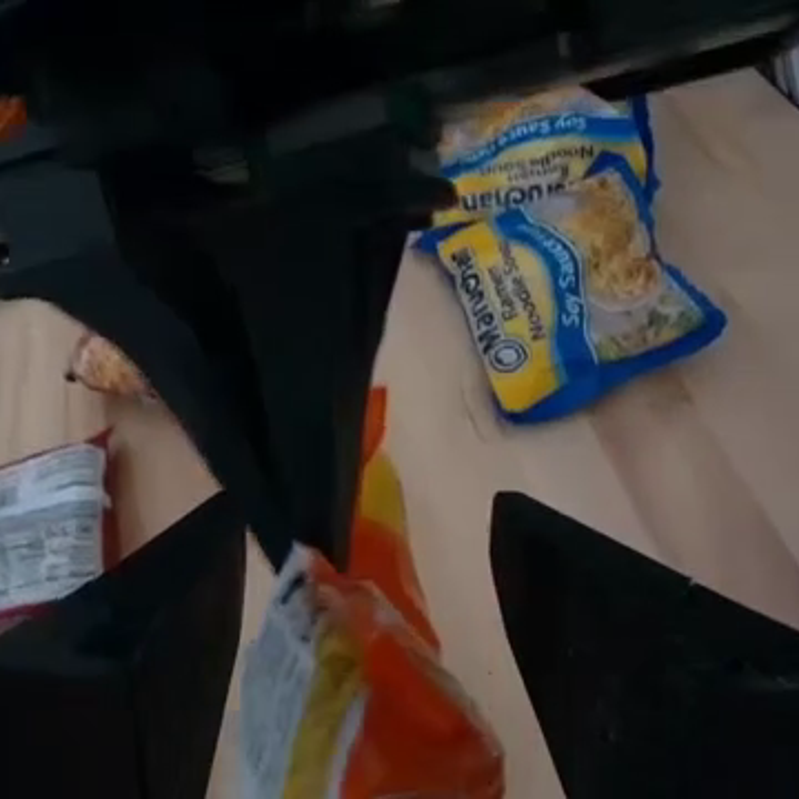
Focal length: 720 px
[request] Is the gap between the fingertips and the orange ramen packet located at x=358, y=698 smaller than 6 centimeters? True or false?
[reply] True
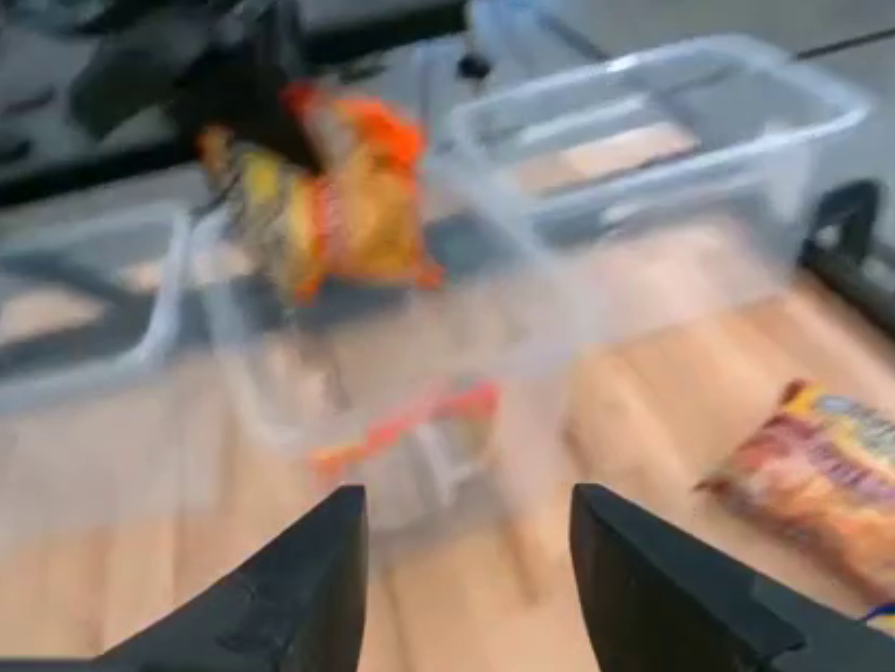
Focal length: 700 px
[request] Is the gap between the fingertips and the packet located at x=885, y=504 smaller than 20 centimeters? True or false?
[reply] False
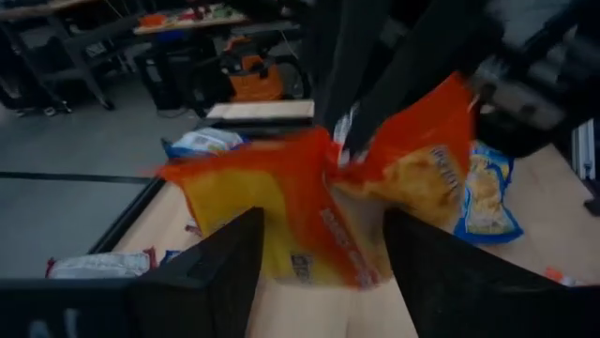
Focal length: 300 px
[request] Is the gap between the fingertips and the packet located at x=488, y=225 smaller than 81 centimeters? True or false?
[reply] True
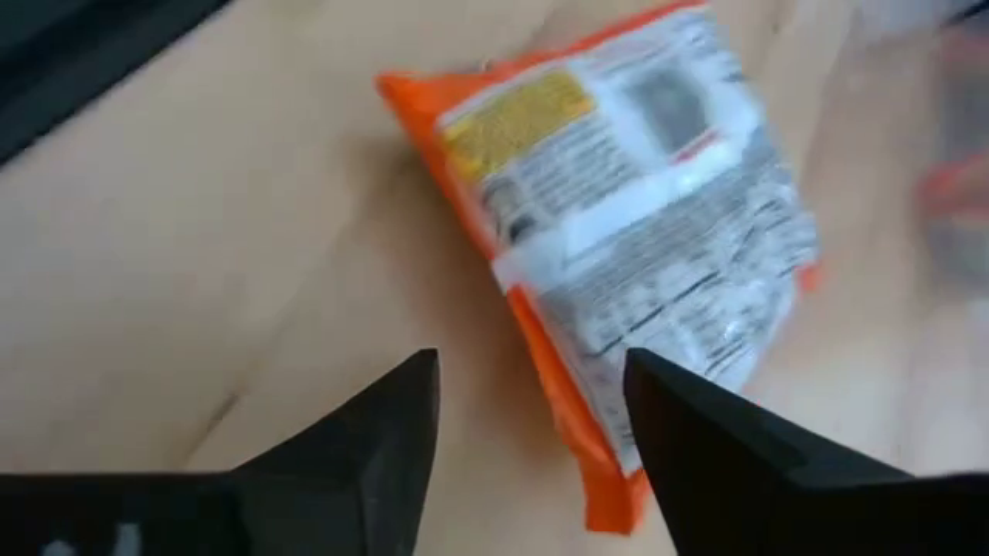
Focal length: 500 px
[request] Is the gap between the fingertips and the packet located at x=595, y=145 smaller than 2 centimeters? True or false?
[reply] False
